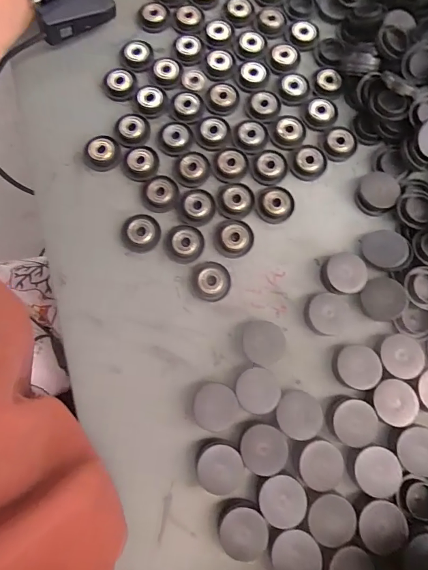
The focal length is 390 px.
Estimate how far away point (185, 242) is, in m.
0.321
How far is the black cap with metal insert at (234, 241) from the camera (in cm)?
32.7
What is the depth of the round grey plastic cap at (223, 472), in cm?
28.2
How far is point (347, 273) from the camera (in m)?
0.310
